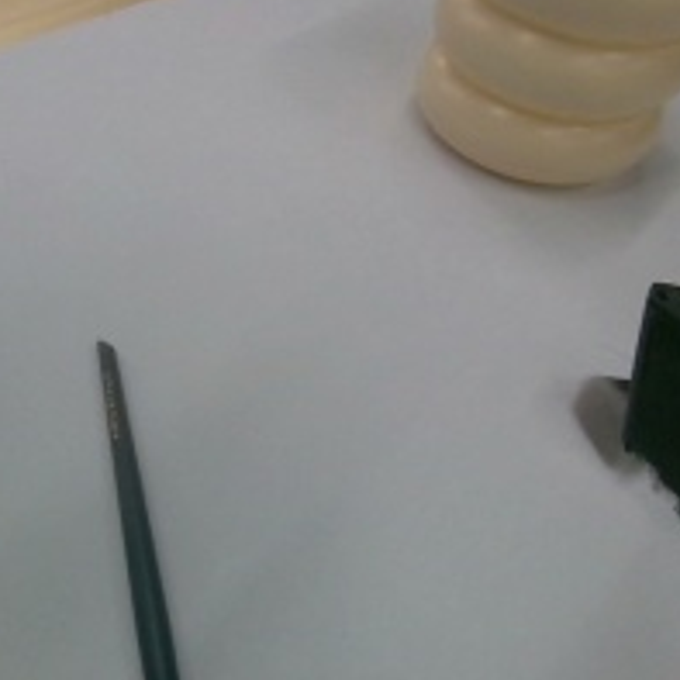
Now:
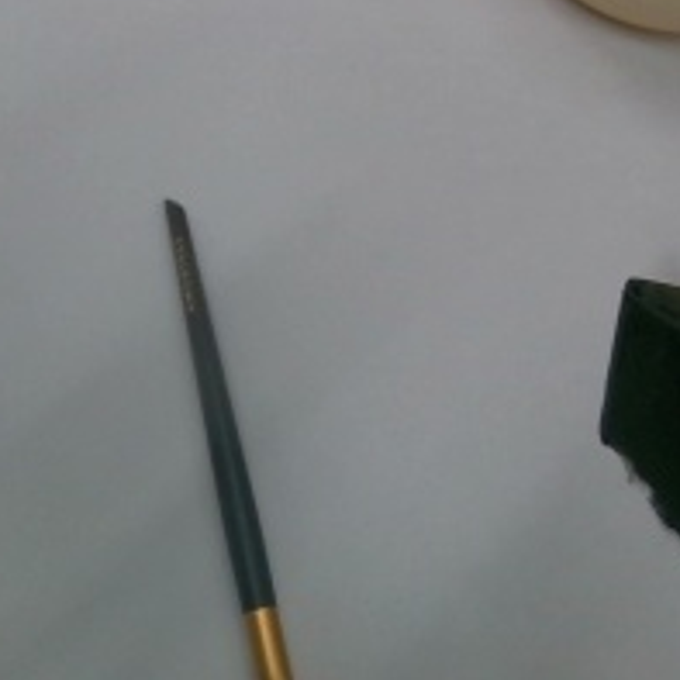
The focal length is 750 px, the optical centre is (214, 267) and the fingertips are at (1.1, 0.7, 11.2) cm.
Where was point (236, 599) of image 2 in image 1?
out of view
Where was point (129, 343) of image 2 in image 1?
[58, 474]
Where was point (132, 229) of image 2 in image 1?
[67, 369]
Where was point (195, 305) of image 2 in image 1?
[119, 433]
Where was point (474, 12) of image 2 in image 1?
[382, 176]
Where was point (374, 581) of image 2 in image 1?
out of view
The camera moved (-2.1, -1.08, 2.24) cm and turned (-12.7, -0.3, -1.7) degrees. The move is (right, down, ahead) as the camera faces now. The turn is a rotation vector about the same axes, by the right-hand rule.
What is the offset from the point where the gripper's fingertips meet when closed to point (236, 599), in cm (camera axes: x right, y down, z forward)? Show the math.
In image 1: out of view, so can't triangulate
Depth by eye ≈ 16.2 cm
Right of the camera = (x - centre x) × depth / focal length = (236 - 214) × 16.2 / 750 = 0.5 cm
Down from the camera = (y - centre y) × depth / focal length = (599 - 267) × 16.2 / 750 = 7.2 cm
From the fingertips = (right, down, depth) - fingertips = (0.5, 7.2, 16.2) - (1.1, 0.7, 11.2) = (-0.6, 6.5, 5.0) cm
Between the fingers? no
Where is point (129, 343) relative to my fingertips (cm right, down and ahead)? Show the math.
In image 1: (58, 474)
Lens distortion: small
Without the rotation = (58, 474) rotated by (12.7, 0.3, 1.7) degrees = (64, 298)
Shift in x = 64 - 129 = -65 px
Pixels from centre = 64 - 214 = -150 px
Depth = (focal length × move right - pixels from centre × move ahead) / shift = (750 × (-2.1) - (-150) × 2.24) / (-65) = (-1575 - (-336)) / (-65) = -1239 / (-65) = 19.1 cm
Right of the camera = (x - centre x) × depth / focal length = (129 - 214) × 19.1 / 750 = -2.2 cm
Down from the camera = (y - centre y) × depth / focal length = (343 - 267) × 19.1 / 750 = 1.9 cm
From the fingertips = (right, down, depth) - fingertips = (-2.2, 1.9, 19.1) - (1.1, 0.7, 11.2) = (-3.3, 1.2, 7.9) cm
Between the fingers? no
